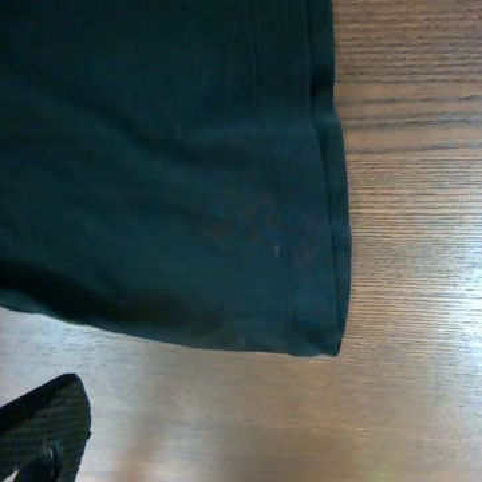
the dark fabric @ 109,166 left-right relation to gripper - Left.
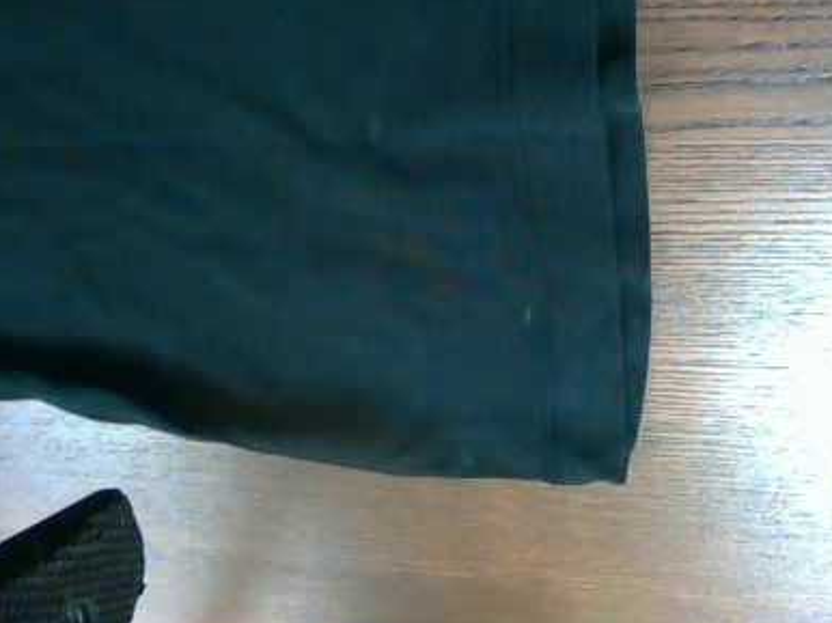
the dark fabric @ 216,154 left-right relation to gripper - Left.
